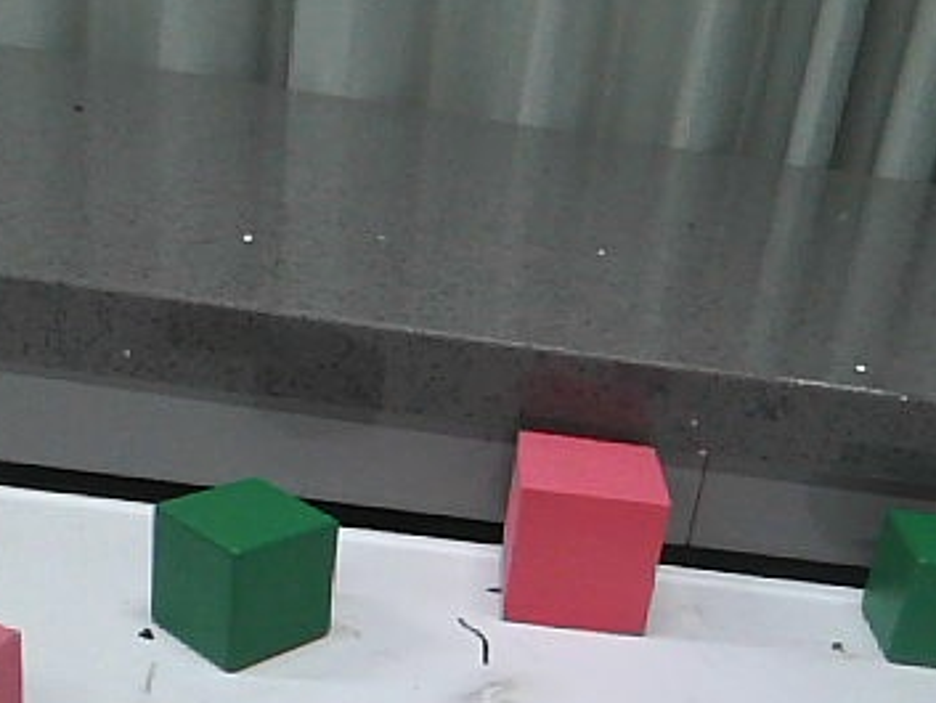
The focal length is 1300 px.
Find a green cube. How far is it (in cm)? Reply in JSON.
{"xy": [242, 555], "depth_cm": 44.3}
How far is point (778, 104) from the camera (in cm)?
114.0
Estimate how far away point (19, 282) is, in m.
0.534
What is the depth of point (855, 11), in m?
1.090
